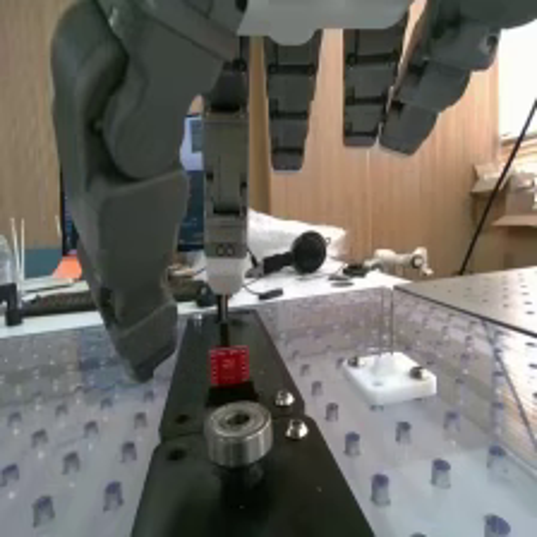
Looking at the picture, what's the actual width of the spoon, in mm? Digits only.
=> Can't see any spoon.
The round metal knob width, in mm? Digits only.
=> 23
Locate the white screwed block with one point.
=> (389,377)
